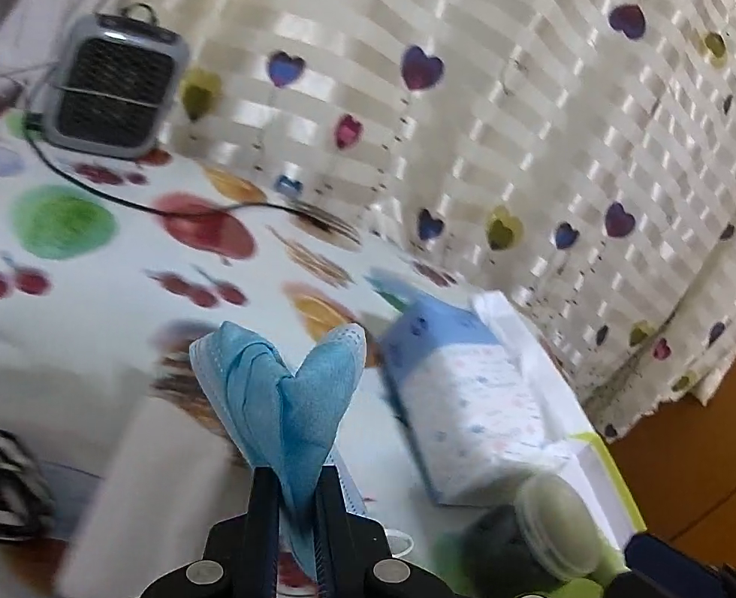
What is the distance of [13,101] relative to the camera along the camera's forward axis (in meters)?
0.429

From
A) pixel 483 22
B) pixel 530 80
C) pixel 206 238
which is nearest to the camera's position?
pixel 206 238

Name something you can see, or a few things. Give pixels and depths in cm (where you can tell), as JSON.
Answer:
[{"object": "blue face mask", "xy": [285, 400]}, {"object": "folded white cloth", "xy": [134, 497], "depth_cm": 14.5}, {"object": "tissue pack", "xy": [472, 422], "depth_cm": 25.9}]

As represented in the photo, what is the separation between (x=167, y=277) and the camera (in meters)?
0.289

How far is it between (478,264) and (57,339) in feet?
2.204

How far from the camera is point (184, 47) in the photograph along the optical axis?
35.3 cm

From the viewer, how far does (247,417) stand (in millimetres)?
111

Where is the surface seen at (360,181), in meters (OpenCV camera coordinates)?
(-0.008, -0.169, 0.653)

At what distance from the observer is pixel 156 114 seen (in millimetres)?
371

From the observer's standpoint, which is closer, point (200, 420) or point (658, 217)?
point (200, 420)

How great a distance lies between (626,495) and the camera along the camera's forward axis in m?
0.365

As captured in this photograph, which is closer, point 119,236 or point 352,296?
point 119,236

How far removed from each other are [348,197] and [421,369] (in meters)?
0.409

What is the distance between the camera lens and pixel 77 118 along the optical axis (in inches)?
13.09

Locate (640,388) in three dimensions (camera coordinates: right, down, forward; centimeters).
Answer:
(65.2, 18.1, 94.2)

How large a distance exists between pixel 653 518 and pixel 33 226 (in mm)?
1247

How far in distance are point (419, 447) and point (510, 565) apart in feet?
0.321

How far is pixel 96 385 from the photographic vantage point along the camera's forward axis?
19.5 centimetres
